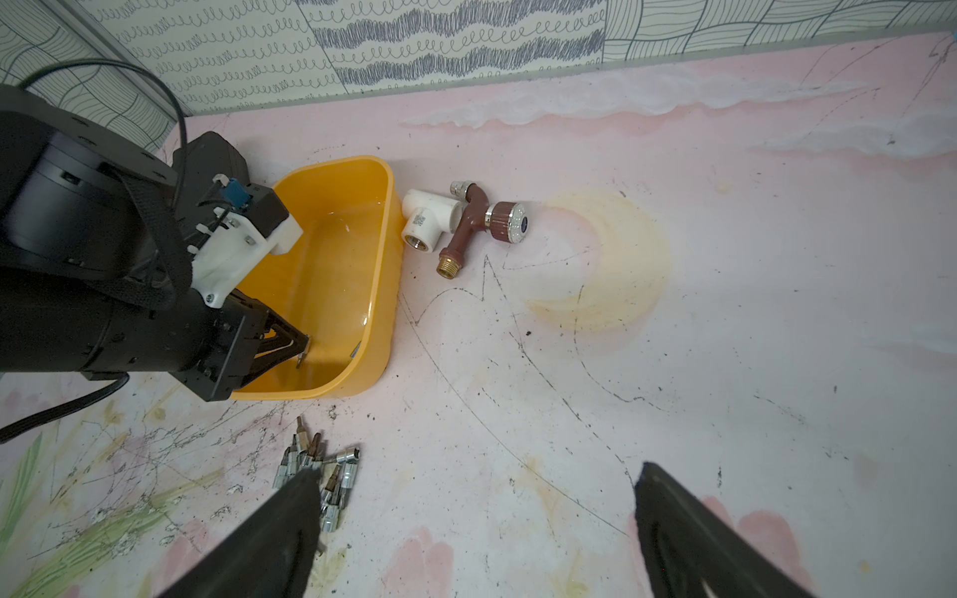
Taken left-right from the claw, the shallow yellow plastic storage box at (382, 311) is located 8 cm left.
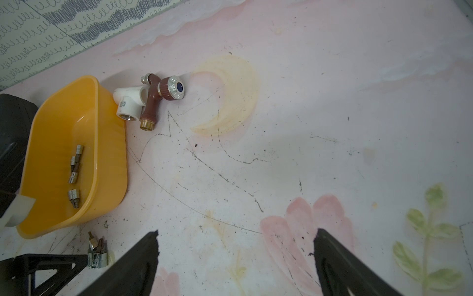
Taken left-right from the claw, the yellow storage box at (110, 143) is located 21 cm left.
